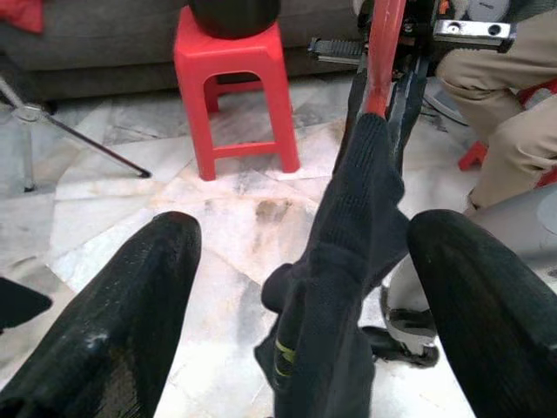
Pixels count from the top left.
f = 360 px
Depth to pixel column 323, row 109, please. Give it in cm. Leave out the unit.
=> 136
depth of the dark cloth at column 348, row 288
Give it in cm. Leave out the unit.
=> 10
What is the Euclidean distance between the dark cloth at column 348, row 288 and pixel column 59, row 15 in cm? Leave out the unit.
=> 135
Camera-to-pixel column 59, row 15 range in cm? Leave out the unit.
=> 107
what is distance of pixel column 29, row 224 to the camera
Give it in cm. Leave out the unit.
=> 111
